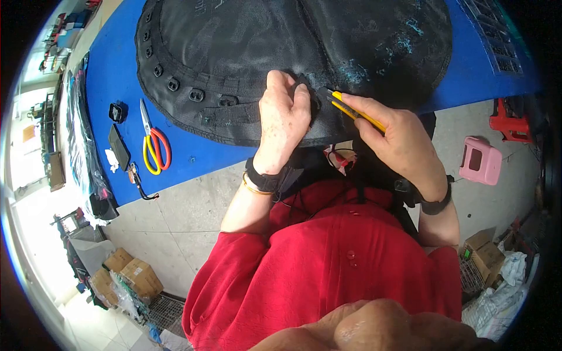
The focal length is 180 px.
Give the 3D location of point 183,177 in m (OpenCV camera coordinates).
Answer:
(-0.227, 0.015, 0.387)

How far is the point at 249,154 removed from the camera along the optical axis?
33.8 centimetres

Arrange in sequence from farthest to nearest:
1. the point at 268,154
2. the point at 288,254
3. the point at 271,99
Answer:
the point at 268,154, the point at 271,99, the point at 288,254

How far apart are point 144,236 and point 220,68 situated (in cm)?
234.1

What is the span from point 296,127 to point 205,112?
20.0 cm

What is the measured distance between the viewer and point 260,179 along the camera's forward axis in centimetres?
27.9

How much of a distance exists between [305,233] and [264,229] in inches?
5.19

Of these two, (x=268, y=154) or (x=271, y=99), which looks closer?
(x=271, y=99)

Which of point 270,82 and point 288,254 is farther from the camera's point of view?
point 270,82

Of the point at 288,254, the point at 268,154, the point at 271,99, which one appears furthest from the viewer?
the point at 268,154

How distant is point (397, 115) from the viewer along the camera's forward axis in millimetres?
172

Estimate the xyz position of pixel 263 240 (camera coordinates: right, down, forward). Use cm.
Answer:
(-2.7, 12.4, 30.6)

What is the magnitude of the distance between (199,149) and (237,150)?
92 millimetres

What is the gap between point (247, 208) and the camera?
12.34 inches

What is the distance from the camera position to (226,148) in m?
0.343

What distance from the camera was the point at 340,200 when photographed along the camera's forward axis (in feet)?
1.204

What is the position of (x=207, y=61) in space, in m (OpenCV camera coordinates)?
(-0.147, -0.226, 0.298)

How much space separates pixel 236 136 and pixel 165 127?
0.198 metres

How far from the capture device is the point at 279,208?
0.443 meters

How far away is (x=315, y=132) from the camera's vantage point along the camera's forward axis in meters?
0.298

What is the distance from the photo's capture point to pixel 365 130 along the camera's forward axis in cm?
22.3

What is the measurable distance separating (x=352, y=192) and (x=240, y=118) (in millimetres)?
282
